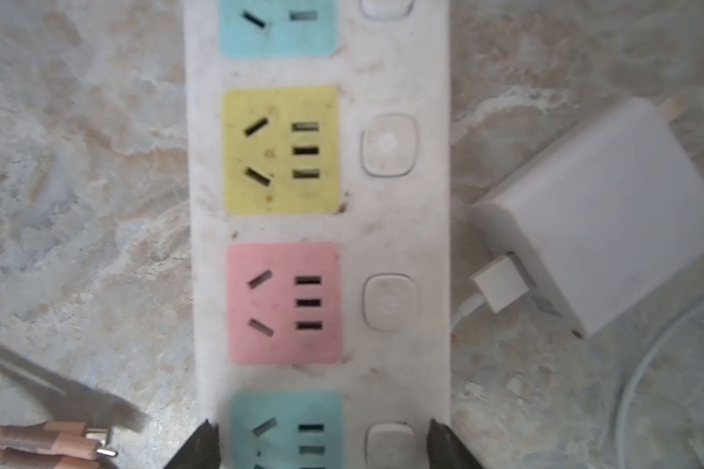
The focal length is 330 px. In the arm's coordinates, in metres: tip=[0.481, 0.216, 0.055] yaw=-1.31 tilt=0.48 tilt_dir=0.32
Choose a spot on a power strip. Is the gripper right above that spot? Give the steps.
Power strip: pixel (316, 24)
Where the gripper would land: (317, 436)
Error right in the image ≈ -0.001 m
Error up in the image ≈ 0.114 m
Image right, in the arm's axes = (cos(yaw), sin(yaw)) = (cos(-1.31), sin(-1.31)) = (0.258, -0.966)
Image up, in the arm's axes = (-sin(yaw), cos(yaw)) = (0.966, 0.258)
Move = error right × image right + error up × image up = -0.001 × (0.258, -0.966) + 0.114 × (0.966, 0.258) = (0.110, 0.030) m
Goal = tip + move = (0.481, 0.216) + (0.110, 0.030) = (0.591, 0.246) m
Length of the move = √(0.110² + 0.030²) = 0.114 m
Lined up (within 0.02 m)? 0.114 ≥ 0.02, so no
